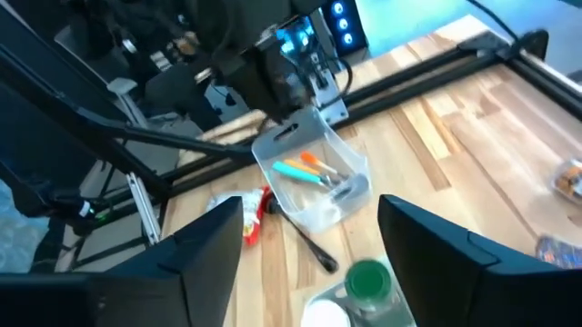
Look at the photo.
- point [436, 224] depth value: 0.08m
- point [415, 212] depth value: 0.09m
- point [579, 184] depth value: 0.32m
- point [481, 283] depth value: 0.06m
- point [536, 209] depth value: 0.35m
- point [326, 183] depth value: 0.51m
